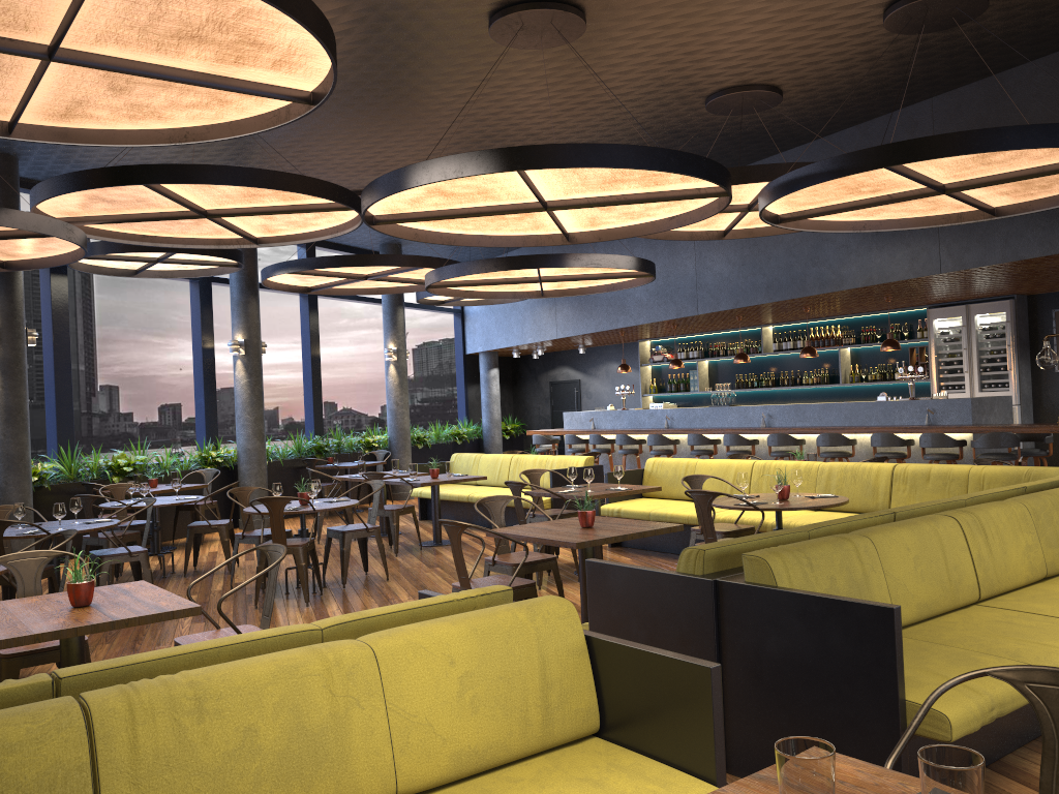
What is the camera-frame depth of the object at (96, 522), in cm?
754.0
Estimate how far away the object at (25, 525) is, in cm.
750.5
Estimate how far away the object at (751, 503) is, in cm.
669.5
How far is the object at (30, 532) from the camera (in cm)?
702.4
